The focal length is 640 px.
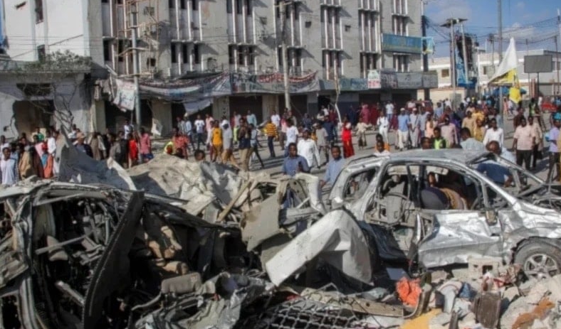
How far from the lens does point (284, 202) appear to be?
8.17 meters

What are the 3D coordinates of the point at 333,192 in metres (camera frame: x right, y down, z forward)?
(0.71, 0.37, 8.57)

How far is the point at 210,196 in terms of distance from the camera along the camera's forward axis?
8.58 m

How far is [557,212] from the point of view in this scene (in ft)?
22.7

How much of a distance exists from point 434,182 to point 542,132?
8645 millimetres

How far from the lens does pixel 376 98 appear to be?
44106 millimetres

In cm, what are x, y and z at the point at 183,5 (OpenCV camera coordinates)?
(-517, -849, 3374)

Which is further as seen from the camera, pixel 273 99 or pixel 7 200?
pixel 273 99

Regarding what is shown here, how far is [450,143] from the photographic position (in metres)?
15.2

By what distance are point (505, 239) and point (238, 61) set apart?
30.6 metres

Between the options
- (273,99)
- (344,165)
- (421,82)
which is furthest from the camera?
(421,82)

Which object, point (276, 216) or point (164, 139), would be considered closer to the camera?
point (276, 216)

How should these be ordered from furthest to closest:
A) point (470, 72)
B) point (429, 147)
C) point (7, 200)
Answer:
point (470, 72), point (429, 147), point (7, 200)

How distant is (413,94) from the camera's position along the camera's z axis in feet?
155

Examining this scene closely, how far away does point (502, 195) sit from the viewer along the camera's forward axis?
7.22 meters

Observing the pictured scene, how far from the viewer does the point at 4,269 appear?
5354mm

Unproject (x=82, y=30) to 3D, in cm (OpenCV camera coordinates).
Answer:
(-958, -650, 3053)

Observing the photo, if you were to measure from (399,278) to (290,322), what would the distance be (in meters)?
1.72

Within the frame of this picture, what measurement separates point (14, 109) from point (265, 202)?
962 inches

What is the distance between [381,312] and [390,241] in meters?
1.66

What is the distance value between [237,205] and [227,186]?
90.4 inches

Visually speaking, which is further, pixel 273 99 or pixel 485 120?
pixel 273 99

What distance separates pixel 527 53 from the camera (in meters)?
66.3
